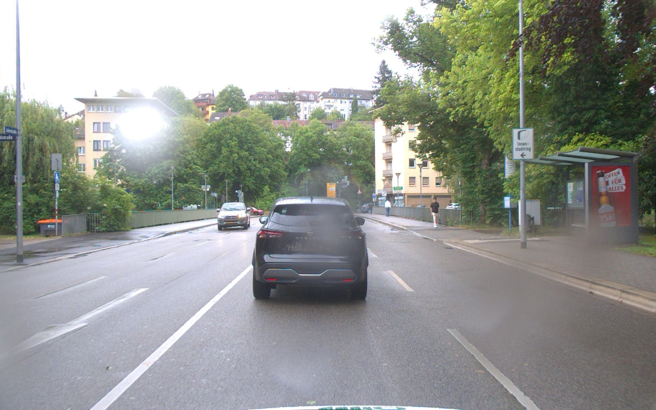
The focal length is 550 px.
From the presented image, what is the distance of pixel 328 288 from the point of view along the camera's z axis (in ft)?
26.2

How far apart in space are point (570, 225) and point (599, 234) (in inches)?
183

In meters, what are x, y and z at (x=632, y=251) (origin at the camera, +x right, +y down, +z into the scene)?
(7.64, 1.23, 14.10)

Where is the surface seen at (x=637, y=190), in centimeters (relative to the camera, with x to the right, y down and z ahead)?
(1045, -35, 1900)

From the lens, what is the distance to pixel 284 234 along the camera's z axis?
794 centimetres

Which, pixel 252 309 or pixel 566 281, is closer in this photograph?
pixel 252 309

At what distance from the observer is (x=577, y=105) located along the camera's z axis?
2121 cm

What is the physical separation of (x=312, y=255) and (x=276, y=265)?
544mm

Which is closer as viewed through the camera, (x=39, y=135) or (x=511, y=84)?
(x=511, y=84)

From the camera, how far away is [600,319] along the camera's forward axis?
740 cm

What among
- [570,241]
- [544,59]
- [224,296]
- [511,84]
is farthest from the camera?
[511,84]

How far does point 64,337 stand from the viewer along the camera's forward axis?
21.5ft

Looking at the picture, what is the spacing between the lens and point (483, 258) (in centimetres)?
1572

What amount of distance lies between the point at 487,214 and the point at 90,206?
21537mm

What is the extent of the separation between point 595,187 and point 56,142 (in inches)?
1032

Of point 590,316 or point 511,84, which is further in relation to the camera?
point 511,84

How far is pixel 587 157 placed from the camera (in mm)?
17914

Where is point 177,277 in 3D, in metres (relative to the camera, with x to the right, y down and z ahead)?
(-3.31, 1.54, 11.71)

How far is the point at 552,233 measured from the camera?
21.7 metres

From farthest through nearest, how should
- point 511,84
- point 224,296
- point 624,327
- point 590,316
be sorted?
point 511,84
point 224,296
point 590,316
point 624,327

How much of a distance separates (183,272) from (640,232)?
1574cm

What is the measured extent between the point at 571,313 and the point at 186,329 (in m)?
5.27

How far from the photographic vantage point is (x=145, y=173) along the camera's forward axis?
3028 inches
